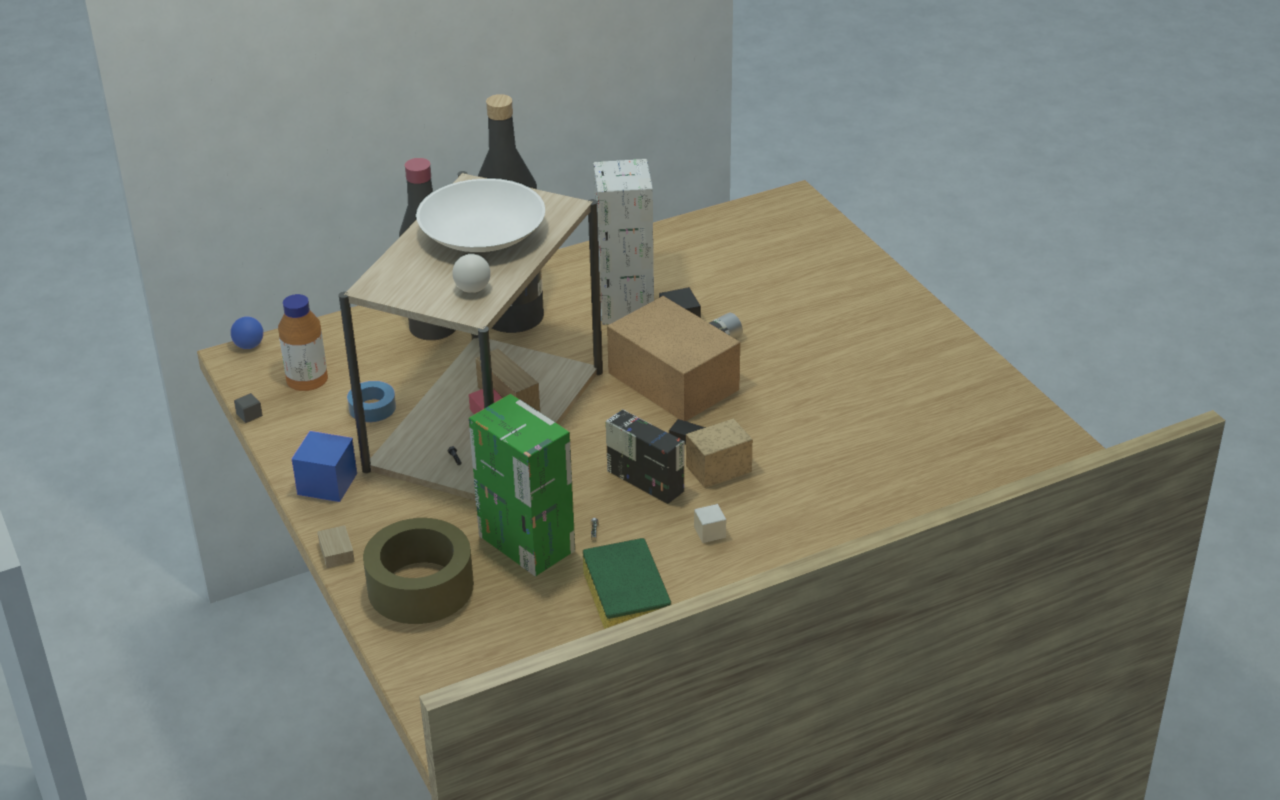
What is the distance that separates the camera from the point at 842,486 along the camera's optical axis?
2.124 m

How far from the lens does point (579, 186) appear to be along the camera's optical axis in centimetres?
276.8

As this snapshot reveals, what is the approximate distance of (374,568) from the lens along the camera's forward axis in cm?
195.8

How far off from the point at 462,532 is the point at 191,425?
32.46 inches

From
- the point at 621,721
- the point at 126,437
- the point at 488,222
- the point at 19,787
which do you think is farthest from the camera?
the point at 126,437

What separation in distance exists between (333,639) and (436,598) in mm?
915

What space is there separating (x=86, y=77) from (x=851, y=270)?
2363mm

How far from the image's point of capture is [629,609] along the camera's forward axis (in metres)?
1.925

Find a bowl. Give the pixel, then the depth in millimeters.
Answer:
(481, 214), 2128 millimeters

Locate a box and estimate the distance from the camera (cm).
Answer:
[673, 358], 219.9 cm

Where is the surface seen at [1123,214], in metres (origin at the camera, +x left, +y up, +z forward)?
(-0.932, 0.358, 3.708)

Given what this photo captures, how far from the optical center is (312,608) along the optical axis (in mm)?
2868

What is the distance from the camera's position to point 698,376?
2.197m

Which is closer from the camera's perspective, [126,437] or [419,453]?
[419,453]

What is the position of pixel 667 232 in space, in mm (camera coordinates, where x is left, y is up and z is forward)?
(-36, 222, 2543)

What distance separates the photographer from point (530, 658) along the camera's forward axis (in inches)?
67.73

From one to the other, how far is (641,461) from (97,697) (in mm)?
1059

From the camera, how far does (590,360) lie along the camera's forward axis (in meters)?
2.318

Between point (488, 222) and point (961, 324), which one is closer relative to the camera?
point (488, 222)
